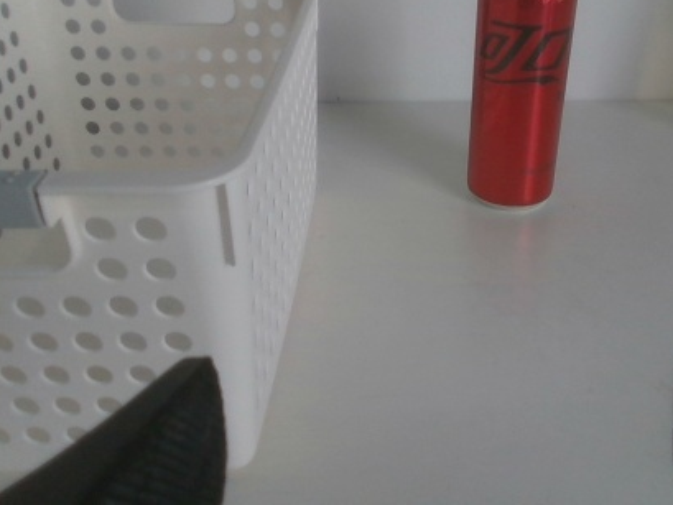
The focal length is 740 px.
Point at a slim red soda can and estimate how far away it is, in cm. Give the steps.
Pixel: (524, 83)
Endpoints: (474, 74), (565, 84)
Apparent size = √((565 − 474)² + (84 − 74)²) = 92 px
Real size ≈ 5.3 cm
Depth = focal length × real size / apparent size = 740 × 5.3 / 92 = 42.6 cm
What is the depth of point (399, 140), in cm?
57.3
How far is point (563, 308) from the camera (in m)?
0.392
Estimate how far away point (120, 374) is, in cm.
26.0
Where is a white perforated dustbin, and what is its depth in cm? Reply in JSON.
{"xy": [89, 209], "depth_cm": 21.8}
